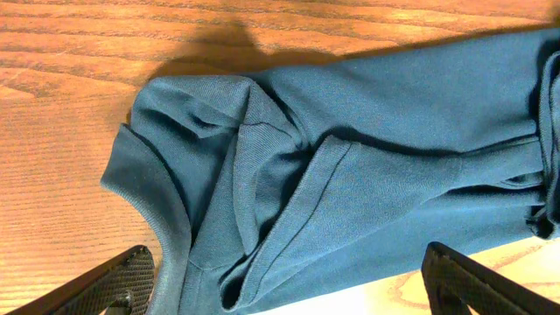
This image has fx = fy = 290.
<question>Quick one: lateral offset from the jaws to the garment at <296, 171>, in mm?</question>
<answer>Right by 12 mm</answer>
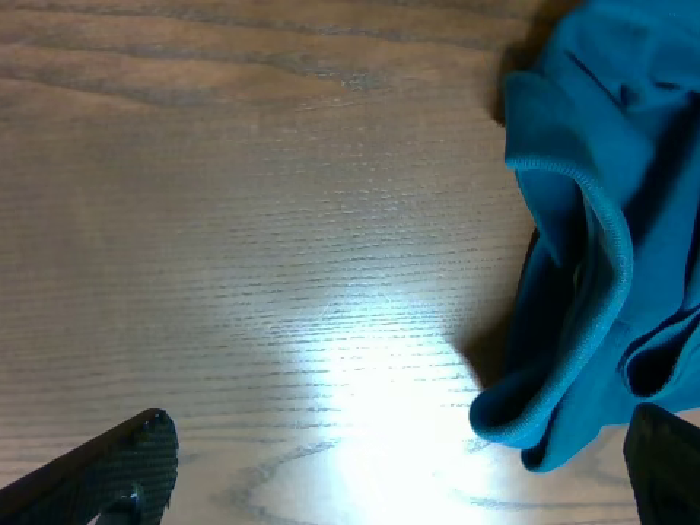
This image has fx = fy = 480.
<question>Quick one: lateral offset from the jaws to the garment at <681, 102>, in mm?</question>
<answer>Right by 141 mm</answer>
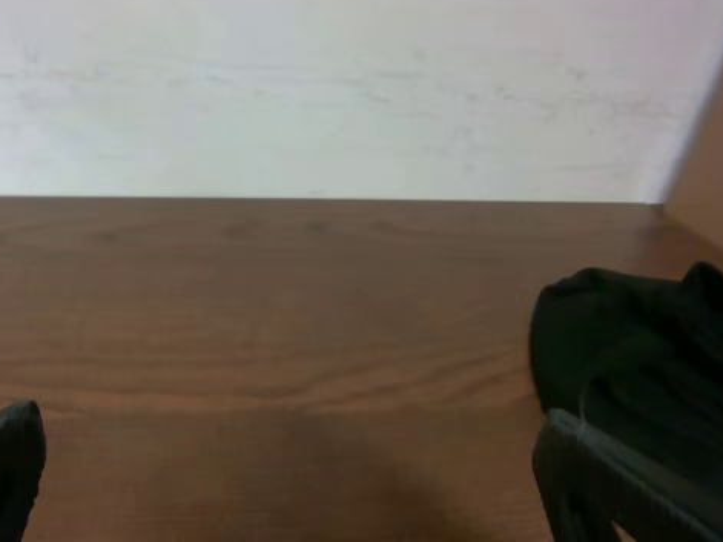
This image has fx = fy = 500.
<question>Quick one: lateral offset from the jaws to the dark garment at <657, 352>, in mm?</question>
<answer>Right by 243 mm</answer>
